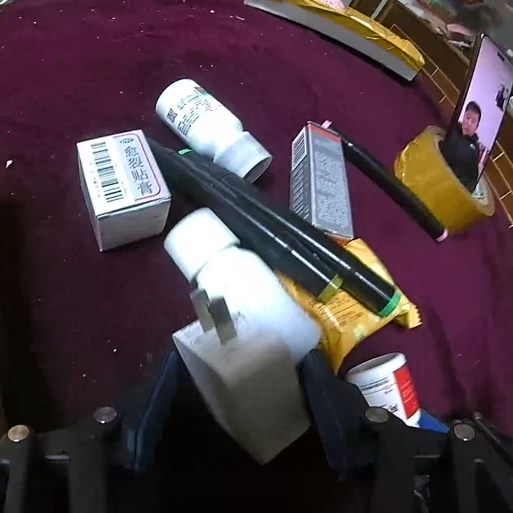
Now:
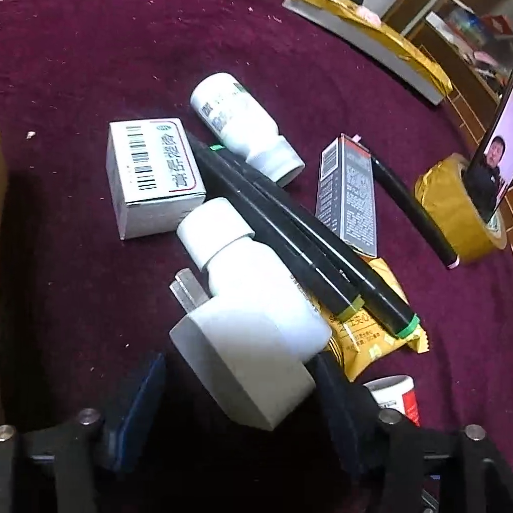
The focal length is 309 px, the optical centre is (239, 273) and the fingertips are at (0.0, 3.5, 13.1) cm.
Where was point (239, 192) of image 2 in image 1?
[207, 192]
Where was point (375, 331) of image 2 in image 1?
[358, 310]
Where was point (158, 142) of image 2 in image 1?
[122, 155]
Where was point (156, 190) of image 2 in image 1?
[123, 201]
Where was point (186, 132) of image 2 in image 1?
[150, 141]
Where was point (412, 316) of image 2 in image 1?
[393, 293]
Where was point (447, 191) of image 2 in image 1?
[425, 164]
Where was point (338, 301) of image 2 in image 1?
[315, 283]
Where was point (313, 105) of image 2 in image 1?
[283, 98]
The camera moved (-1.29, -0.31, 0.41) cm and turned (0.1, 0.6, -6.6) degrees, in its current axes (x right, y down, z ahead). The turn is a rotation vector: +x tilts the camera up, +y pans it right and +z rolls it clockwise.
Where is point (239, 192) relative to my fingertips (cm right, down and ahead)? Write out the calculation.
Match in image 1: (207, 192)
Lens distortion: small
With the camera's turn undone = (207, 192) rotated by (-0.1, -0.6, 6.6) degrees = (213, 189)
Shift in x = 213 - 239 = -26 px
Pixels from centre = 213 - 239 = -26 px
Depth = (focal length · move right - pixels from centre · move ahead) / shift = (309 · (-1.29) - (-26) · 0.41) / (-26) = (-398.61 - (-10.66)) / (-26) = -387.95 / (-26) = 14.9 cm
Right of the camera = (x - centre x) · depth / focal length = (239 - 239) · 14.9 / 309 = 0.0 cm
Down from the camera = (y - centre y) · depth / focal length = (192 - 273) · 14.9 / 309 = -3.9 cm
Offset = (right, down, depth) - fingertips = (0.0, -3.9, 14.9) - (0.0, 3.5, 13.1) = (0.0, -7.4, 1.8) cm
If I closed now, would that point be between the fingertips? no
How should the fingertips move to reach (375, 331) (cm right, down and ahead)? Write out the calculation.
Match in image 1: (358, 310)
Lens distortion: too large to triangulate
Estimated depth ≈ 14.1 cm
Right of the camera ≈ 6.7 cm
Down from the camera ≈ 2.8 cm
Offset = (right, down, depth) - fingertips = (6.7, 2.8, 14.1) - (0.0, 3.5, 13.1) = (6.7, -0.7, 1.0) cm
If I closed now, would that point be between the fingertips? no
